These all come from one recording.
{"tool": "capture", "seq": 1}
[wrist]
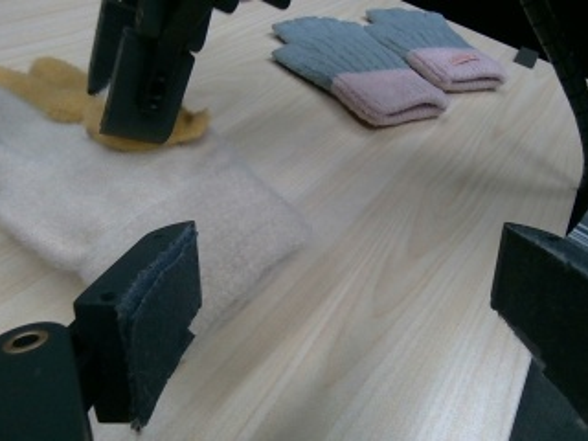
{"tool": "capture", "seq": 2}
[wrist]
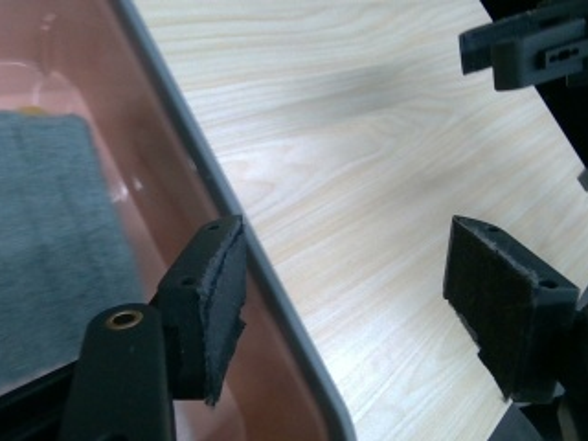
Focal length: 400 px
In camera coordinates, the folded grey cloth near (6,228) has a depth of 5.4 inches.
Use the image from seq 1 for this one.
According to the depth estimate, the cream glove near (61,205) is 6.8 inches from the camera.
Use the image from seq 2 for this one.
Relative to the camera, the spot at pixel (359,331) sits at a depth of 10.4 inches.
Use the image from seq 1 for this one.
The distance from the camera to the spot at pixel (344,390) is 6.1 inches.
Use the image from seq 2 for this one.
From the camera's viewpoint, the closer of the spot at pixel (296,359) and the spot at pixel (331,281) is the spot at pixel (296,359).
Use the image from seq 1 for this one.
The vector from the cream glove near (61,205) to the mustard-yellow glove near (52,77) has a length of 3.5 inches.
